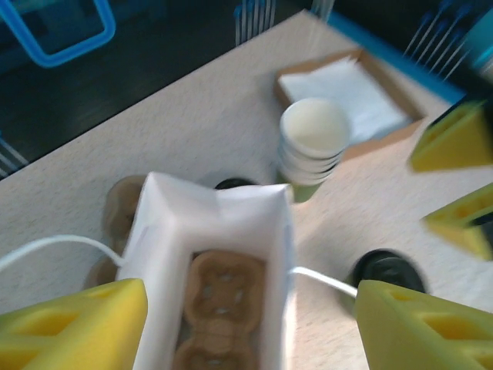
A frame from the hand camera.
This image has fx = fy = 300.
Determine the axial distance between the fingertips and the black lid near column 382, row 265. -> I'd say 20.4 cm.
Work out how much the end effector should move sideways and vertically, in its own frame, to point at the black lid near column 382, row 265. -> Move 15.5 cm to the right and 17.1 cm down.
